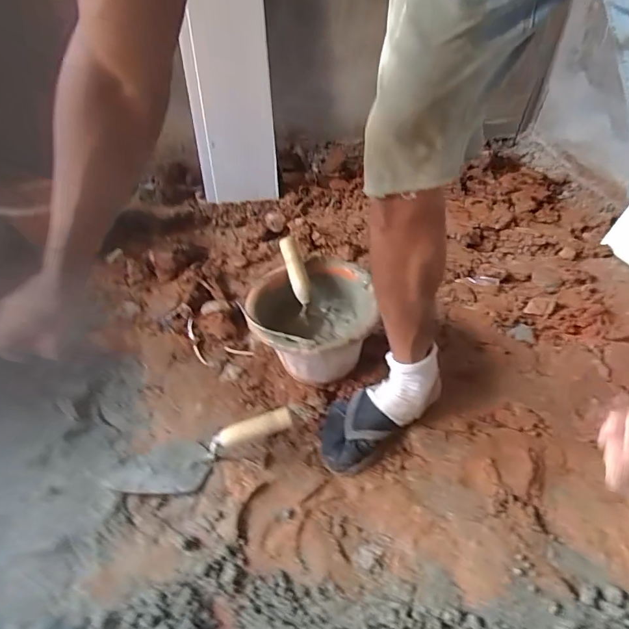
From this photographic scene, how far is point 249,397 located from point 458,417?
0.39 m

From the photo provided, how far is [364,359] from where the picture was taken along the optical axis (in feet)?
2.81

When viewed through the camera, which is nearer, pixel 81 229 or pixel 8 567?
pixel 81 229

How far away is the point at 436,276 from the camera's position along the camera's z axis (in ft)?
1.93

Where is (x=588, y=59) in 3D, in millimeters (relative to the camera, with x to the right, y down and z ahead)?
(920, -858, 1421)

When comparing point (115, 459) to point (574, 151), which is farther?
point (574, 151)

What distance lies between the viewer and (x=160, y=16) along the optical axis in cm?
32.2

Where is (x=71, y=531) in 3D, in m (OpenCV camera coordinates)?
(-0.342, 0.305, 0.588)

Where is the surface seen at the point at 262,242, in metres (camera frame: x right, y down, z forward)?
(-0.146, -0.202, 1.167)

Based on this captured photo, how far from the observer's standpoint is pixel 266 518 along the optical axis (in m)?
0.62

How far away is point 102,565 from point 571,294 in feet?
3.59

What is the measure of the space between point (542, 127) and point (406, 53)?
1.50 meters

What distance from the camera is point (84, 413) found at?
2.425 feet

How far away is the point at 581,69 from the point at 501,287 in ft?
3.21

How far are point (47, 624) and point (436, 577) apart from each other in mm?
488

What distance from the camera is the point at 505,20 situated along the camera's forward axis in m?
0.42

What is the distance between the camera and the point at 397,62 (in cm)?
43.8

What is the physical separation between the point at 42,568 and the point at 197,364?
402 millimetres

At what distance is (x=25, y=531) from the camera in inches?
22.86

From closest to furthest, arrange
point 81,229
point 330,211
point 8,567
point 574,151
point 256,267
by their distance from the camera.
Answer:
point 81,229 → point 8,567 → point 256,267 → point 330,211 → point 574,151

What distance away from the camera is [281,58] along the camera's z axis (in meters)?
1.18

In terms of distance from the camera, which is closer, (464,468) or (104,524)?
(104,524)

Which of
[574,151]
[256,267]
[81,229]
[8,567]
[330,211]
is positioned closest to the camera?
[81,229]
